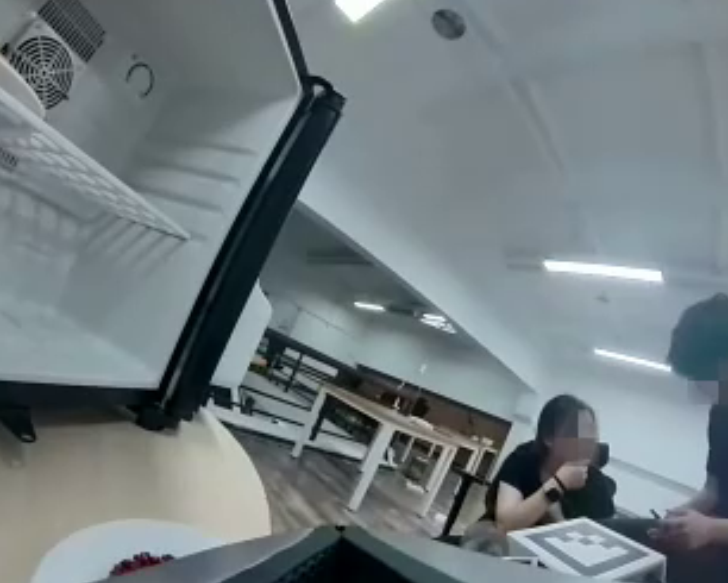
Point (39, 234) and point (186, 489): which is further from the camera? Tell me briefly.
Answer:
Point (39, 234), by depth.
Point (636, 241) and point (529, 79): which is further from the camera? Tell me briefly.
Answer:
Point (636, 241), by depth.
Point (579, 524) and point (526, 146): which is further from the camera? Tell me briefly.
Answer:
Point (526, 146), by depth.
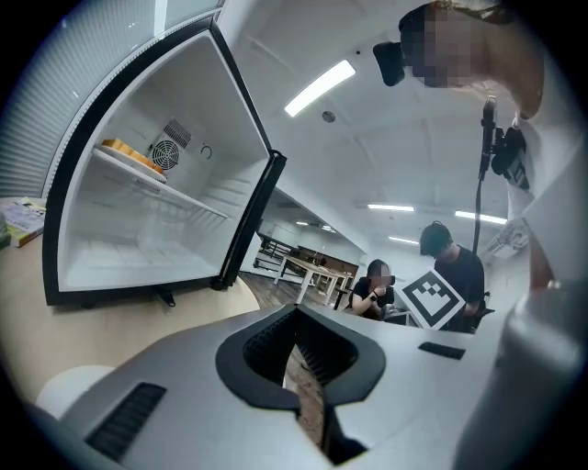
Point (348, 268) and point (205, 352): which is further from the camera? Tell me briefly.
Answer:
Point (348, 268), by depth.
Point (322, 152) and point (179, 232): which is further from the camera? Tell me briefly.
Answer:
Point (322, 152), by depth.
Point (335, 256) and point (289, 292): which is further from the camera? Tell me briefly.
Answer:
Point (335, 256), by depth.
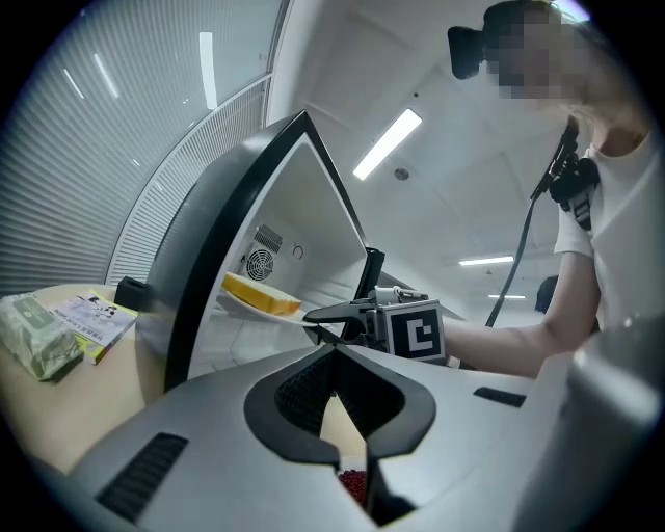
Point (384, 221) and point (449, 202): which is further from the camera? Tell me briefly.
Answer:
Point (384, 221), by depth.
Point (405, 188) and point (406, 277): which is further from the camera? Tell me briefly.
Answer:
Point (406, 277), by depth.
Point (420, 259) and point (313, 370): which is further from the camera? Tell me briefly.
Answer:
Point (420, 259), by depth.
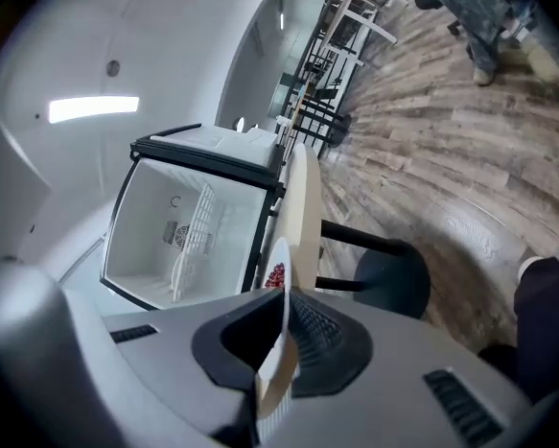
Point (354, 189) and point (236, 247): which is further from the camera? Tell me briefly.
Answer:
Point (354, 189), by depth.
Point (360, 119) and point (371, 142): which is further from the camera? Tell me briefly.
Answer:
Point (360, 119), by depth.
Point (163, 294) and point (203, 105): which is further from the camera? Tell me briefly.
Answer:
Point (203, 105), by depth.
